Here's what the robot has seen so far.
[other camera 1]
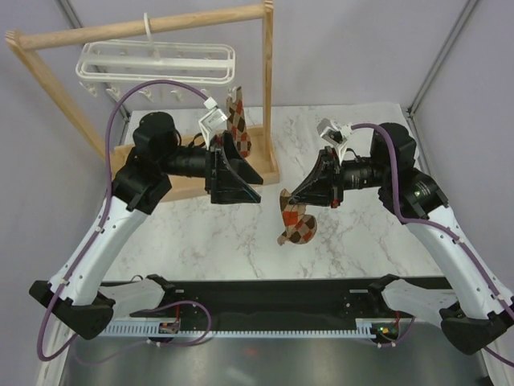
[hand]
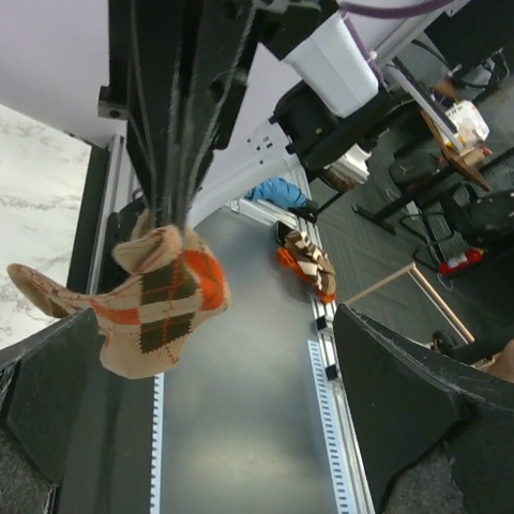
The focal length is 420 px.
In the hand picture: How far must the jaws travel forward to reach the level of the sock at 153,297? 1.2 inches
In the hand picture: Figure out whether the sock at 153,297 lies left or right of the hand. left
